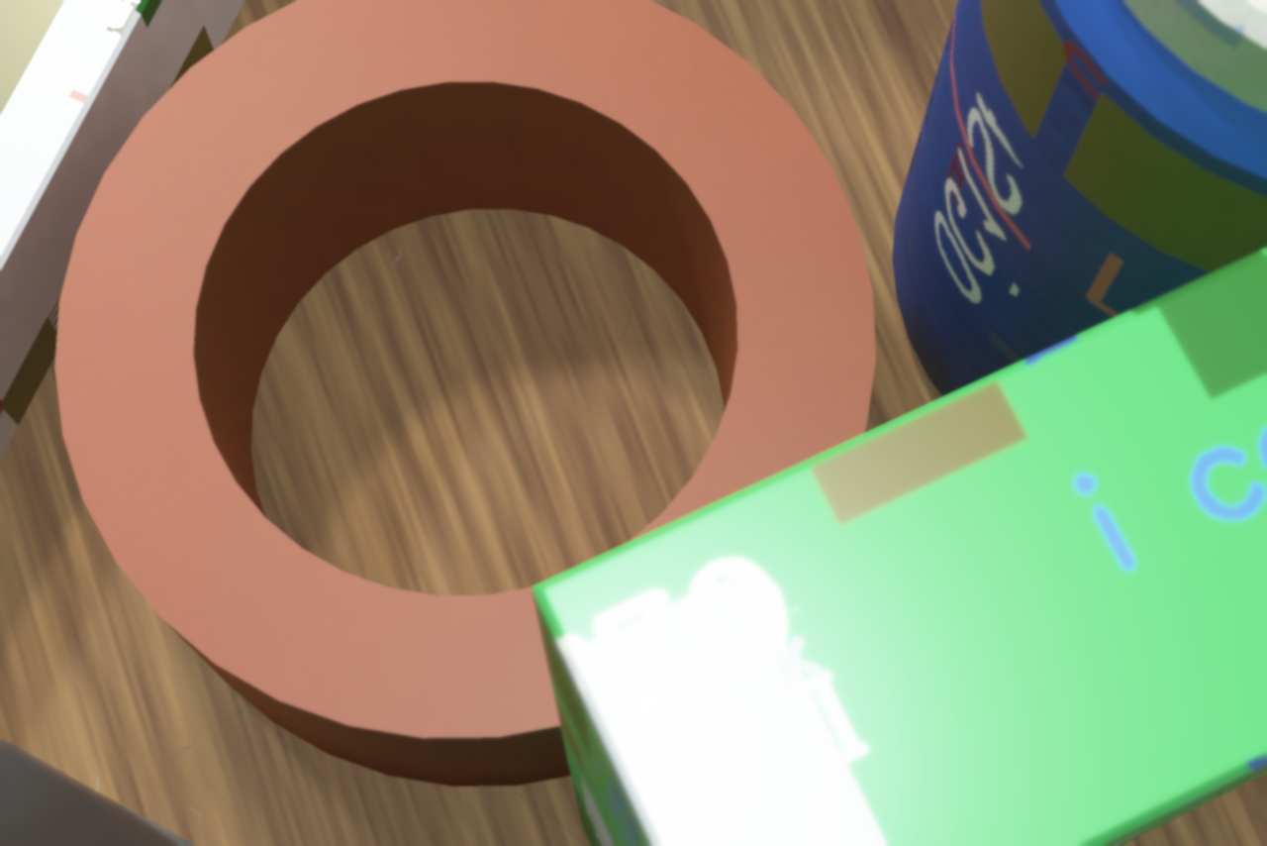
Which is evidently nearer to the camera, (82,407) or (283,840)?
(82,407)

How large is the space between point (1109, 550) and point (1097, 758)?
1.7 cm

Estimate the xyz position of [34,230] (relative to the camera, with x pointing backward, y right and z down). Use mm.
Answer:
(-329, -90, -29)

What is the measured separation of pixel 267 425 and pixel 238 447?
0.017 metres

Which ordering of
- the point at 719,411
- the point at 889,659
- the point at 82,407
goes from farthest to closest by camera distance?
the point at 719,411 > the point at 82,407 > the point at 889,659

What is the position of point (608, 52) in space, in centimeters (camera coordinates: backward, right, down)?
(-32.0, -0.4, -5.4)

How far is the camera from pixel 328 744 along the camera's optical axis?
32.4 centimetres

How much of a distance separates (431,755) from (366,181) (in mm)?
92

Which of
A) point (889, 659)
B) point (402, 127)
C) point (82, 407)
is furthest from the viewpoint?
point (402, 127)

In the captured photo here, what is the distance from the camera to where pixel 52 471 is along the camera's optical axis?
352mm

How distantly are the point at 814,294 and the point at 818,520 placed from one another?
135mm

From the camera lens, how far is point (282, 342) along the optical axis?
35.8cm

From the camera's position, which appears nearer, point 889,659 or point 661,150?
point 889,659

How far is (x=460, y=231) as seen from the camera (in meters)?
0.363

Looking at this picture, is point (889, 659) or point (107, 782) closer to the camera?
point (889, 659)

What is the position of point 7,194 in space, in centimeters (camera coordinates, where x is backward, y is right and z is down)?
(-32.6, -9.3, -3.4)

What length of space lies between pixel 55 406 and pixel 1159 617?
22.6 centimetres

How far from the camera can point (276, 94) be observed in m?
0.318

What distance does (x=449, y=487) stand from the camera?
0.351 metres

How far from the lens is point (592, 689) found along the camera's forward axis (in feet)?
0.568

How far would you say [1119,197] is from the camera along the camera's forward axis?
251mm

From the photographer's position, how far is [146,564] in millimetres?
298
